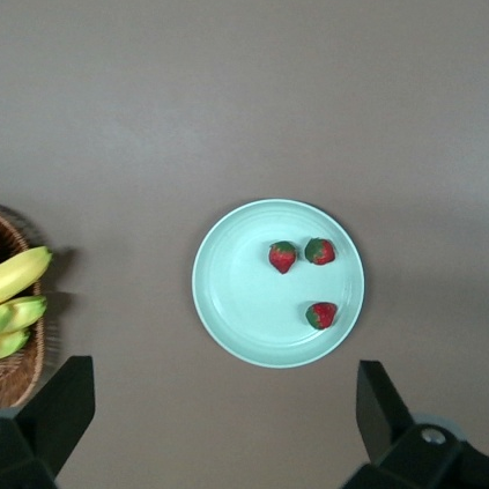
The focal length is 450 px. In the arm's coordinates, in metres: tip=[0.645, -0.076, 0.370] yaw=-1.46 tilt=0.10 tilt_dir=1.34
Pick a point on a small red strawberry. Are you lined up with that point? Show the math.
Small red strawberry: pixel (282, 252)
Spot straight below the gripper: (273, 253)
Gap right in the image: about 0.010 m
Gap up in the image: about 0.002 m
Image right, in the arm's axes = (cos(yaw), sin(yaw)) = (cos(-1.46), sin(-1.46)) = (0.111, -0.994)
Image up, in the arm's axes = (-sin(yaw), cos(yaw)) = (0.994, 0.111)
Move = gap right * image right + gap up * image up = 0.010 * (0.111, -0.994) + 0.002 * (0.994, 0.111) = (0.003, -0.010) m
New position = tip + move = (0.645, -0.076) + (0.003, -0.010) = (0.648, -0.086) m
Distance to move = sqrt(0.003^2 + (-0.010)^2) = 0.010 m
Lined up (within 0.02 m)? 0.010 < 0.02, so yes
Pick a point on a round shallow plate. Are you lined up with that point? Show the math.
Round shallow plate: pixel (252, 306)
Spot straight below the gripper: (273, 253)
Gap right in the image: about -0.029 m
Gap up in the image: about -0.068 m
Image right, in the arm's axes = (cos(yaw), sin(yaw)) = (cos(-1.46), sin(-1.46)) = (0.111, -0.994)
Image up, in the arm's axes = (-sin(yaw), cos(yaw)) = (0.994, 0.111)
Move = gap right * image right + gap up * image up = -0.029 * (0.111, -0.994) + (-0.068) * (0.994, 0.111) = (-0.071, 0.021) m
New position = tip + move = (0.645, -0.076) + (-0.071, 0.021) = (0.574, -0.055) m
Distance to move = sqrt((-0.071)^2 + 0.021^2) = 0.074 m
Lined up (within 0.02 m)? 0.074 >= 0.02, so no
